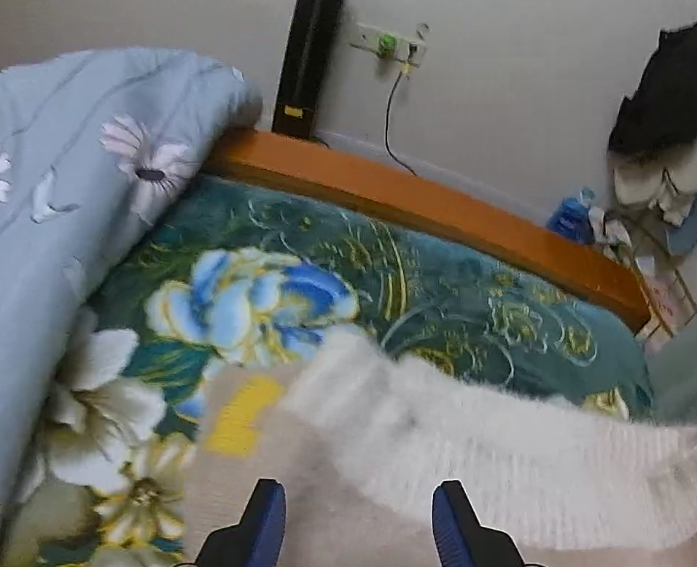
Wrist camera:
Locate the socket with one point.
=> (387, 44)
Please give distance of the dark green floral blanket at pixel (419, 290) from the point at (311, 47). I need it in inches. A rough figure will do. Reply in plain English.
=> Straight line: 43in.
